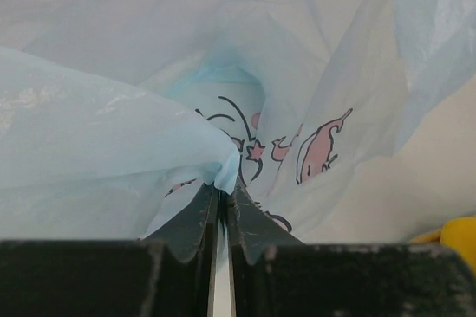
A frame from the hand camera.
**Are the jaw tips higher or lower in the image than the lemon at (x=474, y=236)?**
Higher

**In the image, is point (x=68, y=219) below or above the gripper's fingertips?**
Below

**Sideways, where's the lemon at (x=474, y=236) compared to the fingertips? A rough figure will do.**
Right 249 mm

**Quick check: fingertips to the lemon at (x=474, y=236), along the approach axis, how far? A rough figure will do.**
58 mm

